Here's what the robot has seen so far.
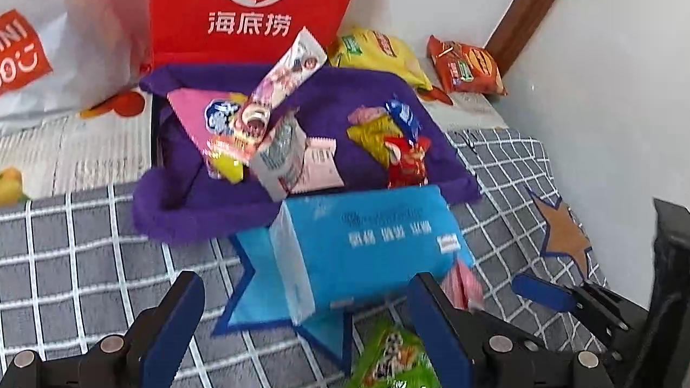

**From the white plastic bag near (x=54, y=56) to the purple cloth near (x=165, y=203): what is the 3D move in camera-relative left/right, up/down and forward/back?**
right by 5.2 inches, then down by 5.4 inches, then forward by 0.3 inches

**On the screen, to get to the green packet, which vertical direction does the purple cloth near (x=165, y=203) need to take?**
down

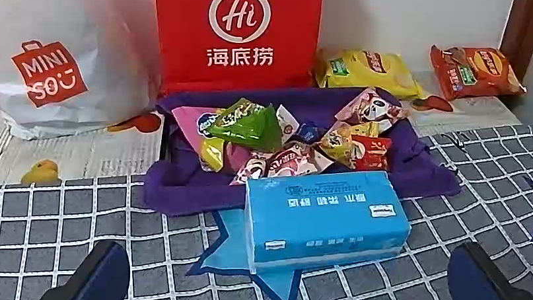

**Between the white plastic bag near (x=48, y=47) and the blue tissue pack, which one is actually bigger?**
the white plastic bag

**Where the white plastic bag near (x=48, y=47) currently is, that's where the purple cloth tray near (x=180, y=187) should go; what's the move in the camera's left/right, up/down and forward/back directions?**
left by 7.6 inches, then up by 6.6 inches, then forward by 1.0 inches

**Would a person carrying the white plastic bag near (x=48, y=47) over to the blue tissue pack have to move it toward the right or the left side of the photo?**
right

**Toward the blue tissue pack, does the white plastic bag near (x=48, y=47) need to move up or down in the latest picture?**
down

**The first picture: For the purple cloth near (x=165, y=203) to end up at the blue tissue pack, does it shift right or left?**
right

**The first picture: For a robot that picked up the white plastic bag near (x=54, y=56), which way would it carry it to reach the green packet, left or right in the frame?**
right

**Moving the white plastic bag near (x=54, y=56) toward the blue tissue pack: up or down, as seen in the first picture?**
down

